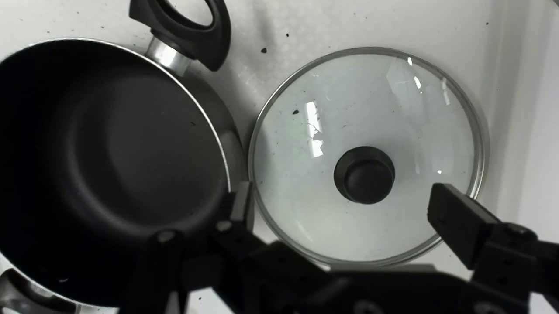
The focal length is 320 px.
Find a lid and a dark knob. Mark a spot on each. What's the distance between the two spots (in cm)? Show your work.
Lid: at (367, 134), depth: about 34.8 cm
Dark knob: at (364, 170), depth: about 31.0 cm
Gap in the image plane: about 4.1 cm
Depth gap = 34.8 - 31.0 = 3.8 cm
Total distance = sqrt(gap in the image plane^2 + depth gap^2) = sqrt(4.1^2 + 3.8^2) = 5.6 cm
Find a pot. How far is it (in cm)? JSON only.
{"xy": [127, 162], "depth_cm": 38.6}
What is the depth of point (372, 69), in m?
0.333
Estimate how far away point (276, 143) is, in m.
0.361
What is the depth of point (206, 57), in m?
0.250
